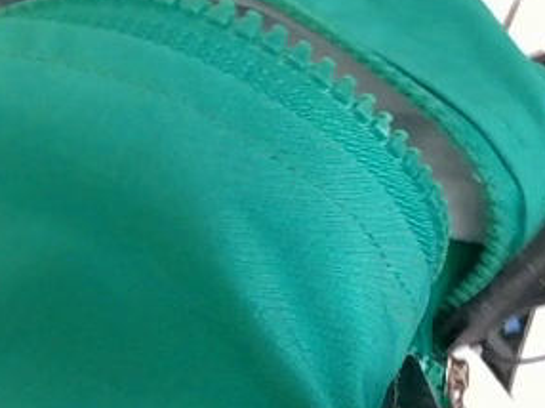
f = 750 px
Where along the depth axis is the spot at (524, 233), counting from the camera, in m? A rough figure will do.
0.14 meters
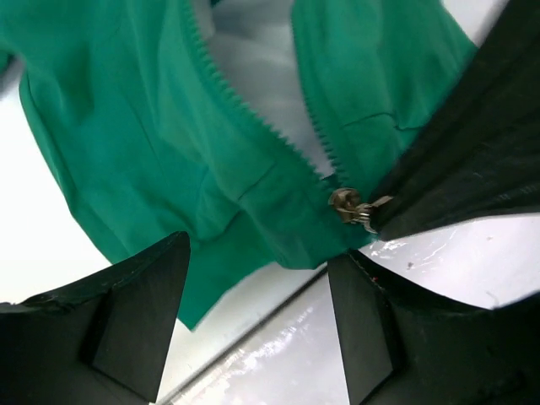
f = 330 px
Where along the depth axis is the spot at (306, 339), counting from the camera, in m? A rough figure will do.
0.29 meters
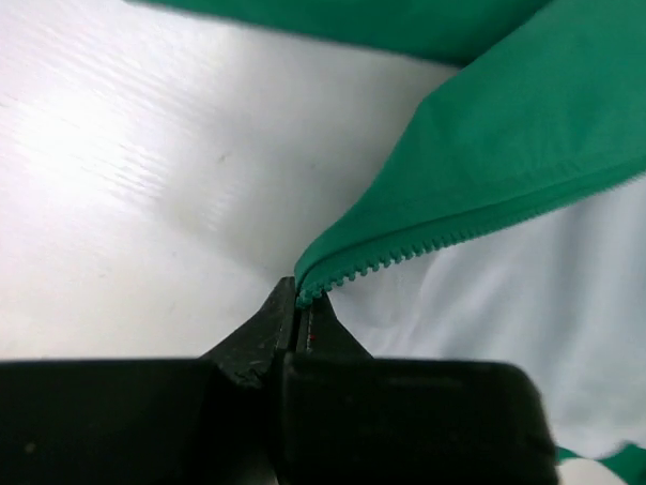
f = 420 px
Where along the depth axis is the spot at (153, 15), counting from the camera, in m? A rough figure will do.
0.20 meters
